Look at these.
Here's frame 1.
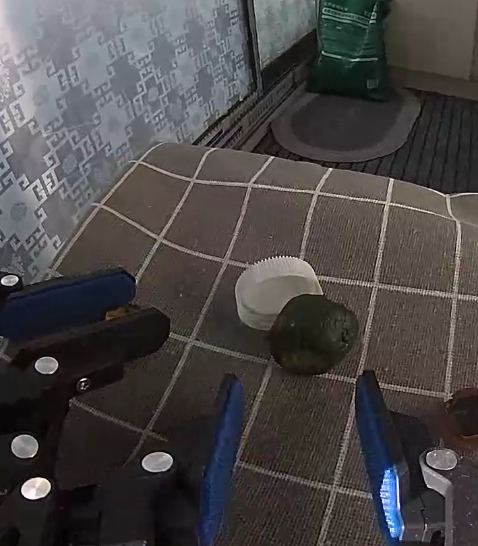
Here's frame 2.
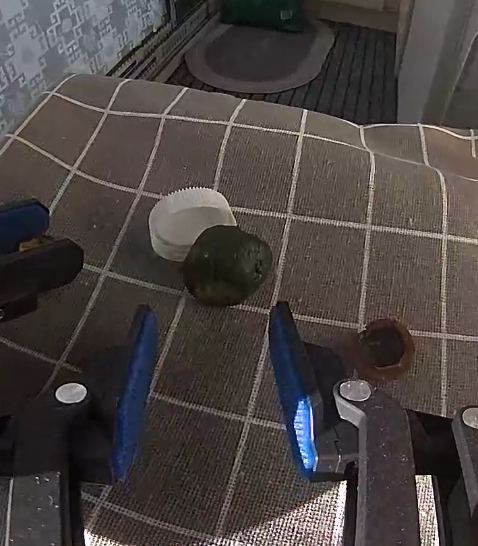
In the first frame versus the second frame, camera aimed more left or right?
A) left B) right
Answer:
A) left
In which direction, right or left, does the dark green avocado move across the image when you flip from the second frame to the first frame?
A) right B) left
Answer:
A) right
